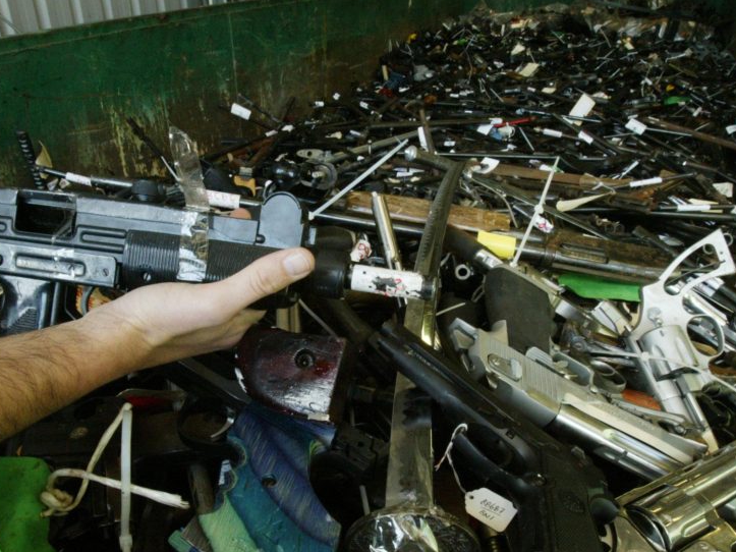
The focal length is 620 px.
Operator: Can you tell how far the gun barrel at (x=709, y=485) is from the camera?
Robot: Approximately 17.7 inches.
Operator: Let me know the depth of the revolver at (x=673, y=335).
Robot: The camera is 25.5 inches from the revolver at (x=673, y=335).
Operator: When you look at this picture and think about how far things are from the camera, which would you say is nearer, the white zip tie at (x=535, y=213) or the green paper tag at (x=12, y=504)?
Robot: The green paper tag, it seems.
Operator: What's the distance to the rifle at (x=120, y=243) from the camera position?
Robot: Somewhere near 20.3 inches.
